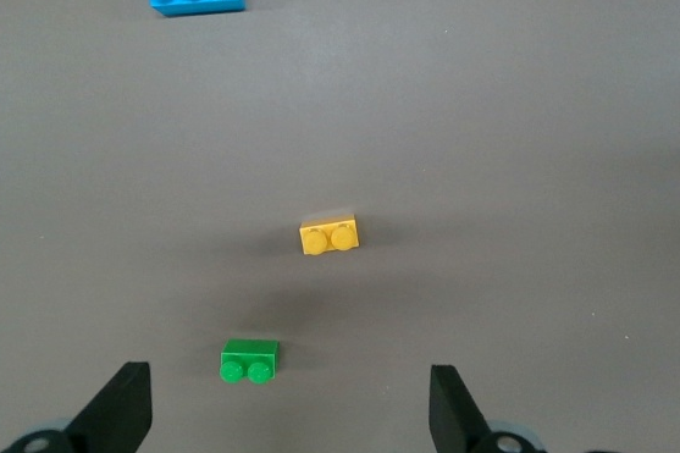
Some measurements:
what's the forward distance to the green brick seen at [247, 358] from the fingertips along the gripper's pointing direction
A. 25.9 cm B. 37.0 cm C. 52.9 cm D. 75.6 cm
B.

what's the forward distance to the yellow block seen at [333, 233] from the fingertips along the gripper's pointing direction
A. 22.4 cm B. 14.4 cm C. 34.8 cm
C.

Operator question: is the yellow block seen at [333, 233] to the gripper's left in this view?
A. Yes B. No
B.

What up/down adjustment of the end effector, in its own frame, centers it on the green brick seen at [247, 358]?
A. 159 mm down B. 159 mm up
A.

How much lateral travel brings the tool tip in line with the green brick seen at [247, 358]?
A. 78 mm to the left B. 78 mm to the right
A.

